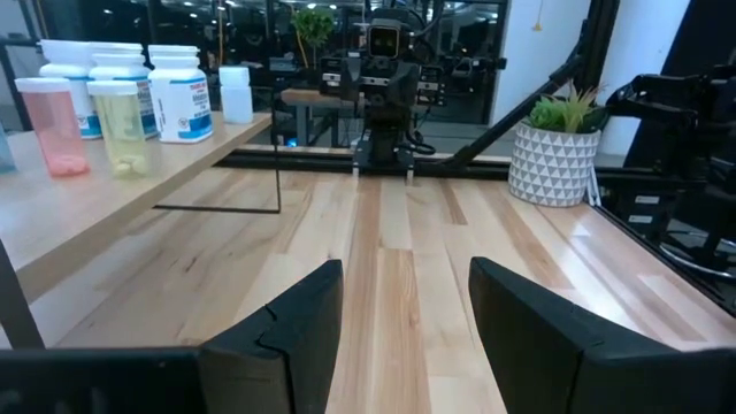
(1) Give the depth of the spot at 21,56 relative to the camera. Answer in a sentence.
Solution: Seen from the camera, the spot at 21,56 lies at a depth of 3.422 metres.
(2) Of the spot at 376,185 and the spot at 14,280, which has the smaller depth? Answer in a sentence.
Solution: Depth-wise, of the spot at 376,185 and the spot at 14,280, the nearer is the spot at 14,280.
(3) What's the depth to the spot at 715,48? Answer in a sentence.
Solution: The spot at 715,48 has a depth from the camera of 2.094 metres.
